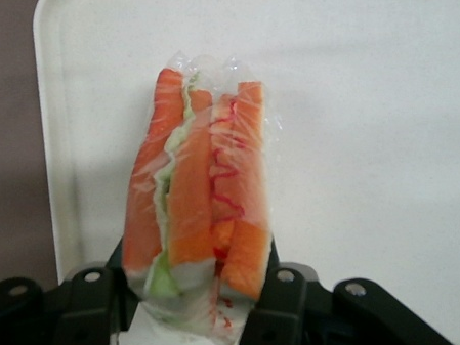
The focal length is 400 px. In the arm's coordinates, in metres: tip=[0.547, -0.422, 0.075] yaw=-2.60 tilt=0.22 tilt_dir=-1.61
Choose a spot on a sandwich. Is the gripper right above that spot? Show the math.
Sandwich: at (199, 201)
Spot straight below the gripper: (201, 246)
Gap right in the image ≈ -0.004 m
Gap up in the image ≈ 0.029 m
Image right, in the arm's axes = (cos(yaw), sin(yaw)) = (cos(-2.60), sin(-2.60)) = (-0.857, -0.516)
Image up, in the arm's axes = (-sin(yaw), cos(yaw)) = (0.516, -0.857)
Move = gap right * image right + gap up * image up = -0.004 * (-0.857, -0.516) + 0.029 * (0.516, -0.857) = (0.018, -0.023) m
New position = tip + move = (0.547, -0.422) + (0.018, -0.023) = (0.565, -0.445) m
Distance to move = sqrt(0.018^2 + (-0.023)^2) = 0.029 m
Lined up (within 0.02 m)? 0.029 >= 0.02, so no
